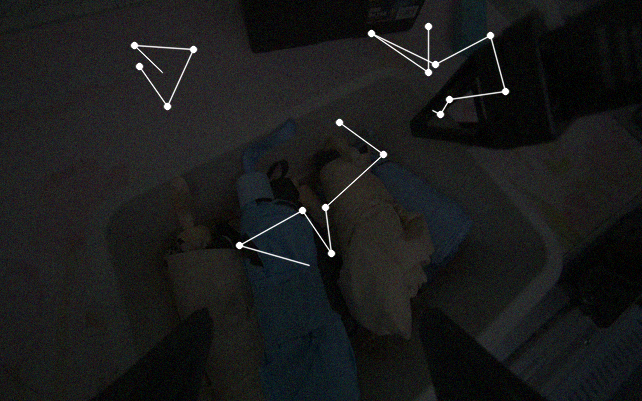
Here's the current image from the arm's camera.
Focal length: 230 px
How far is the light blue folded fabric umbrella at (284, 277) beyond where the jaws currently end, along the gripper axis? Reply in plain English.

Roughly 4.9 cm.

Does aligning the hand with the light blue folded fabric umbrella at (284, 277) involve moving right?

no

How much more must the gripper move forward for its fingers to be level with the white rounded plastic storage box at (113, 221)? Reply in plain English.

About 7.0 cm, forward only.

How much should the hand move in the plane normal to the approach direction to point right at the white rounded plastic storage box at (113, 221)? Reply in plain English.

14.1 cm left and 0.2 cm up, roughly.

